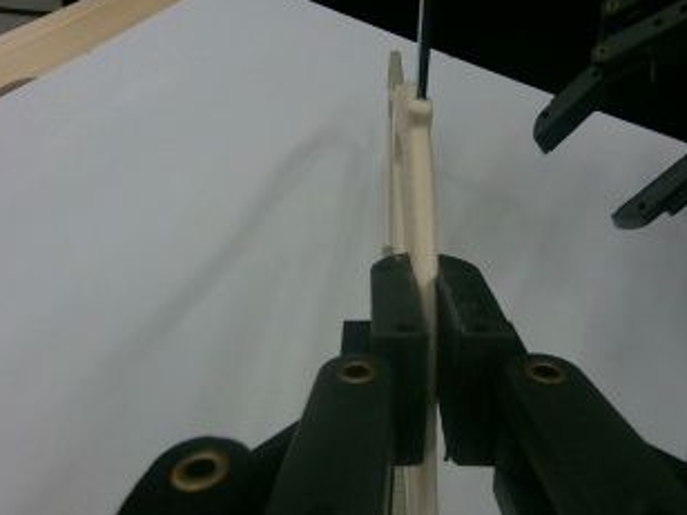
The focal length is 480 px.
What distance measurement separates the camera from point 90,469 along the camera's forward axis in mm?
218

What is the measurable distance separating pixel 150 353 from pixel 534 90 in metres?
0.384

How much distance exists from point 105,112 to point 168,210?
0.107m

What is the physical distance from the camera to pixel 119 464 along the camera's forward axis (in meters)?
0.220

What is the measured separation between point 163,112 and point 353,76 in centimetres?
15.7

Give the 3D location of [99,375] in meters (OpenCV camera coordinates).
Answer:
(-0.119, 0.058, 0.244)

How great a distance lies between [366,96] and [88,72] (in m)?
0.214

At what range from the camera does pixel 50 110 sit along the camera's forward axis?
1.156 ft

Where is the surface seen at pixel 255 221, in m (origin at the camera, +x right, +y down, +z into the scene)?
(-0.055, -0.023, 0.312)

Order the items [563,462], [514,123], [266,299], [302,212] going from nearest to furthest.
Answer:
[563,462]
[266,299]
[302,212]
[514,123]

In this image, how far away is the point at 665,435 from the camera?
25.1 centimetres

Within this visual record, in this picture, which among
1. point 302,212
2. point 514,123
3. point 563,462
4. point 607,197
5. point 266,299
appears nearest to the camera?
point 563,462

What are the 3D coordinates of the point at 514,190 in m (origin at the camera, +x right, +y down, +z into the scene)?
(0.128, -0.050, 0.353)

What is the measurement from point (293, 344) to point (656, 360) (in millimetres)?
219

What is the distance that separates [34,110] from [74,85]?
0.036 metres

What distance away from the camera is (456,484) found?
227 mm

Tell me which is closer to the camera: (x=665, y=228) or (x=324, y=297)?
(x=324, y=297)

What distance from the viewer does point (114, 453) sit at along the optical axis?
0.223 m

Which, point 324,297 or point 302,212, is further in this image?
point 302,212

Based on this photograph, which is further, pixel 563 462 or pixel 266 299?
pixel 266 299

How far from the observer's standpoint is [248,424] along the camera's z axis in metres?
0.235

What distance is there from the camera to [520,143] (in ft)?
1.270

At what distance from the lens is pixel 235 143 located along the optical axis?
353 millimetres
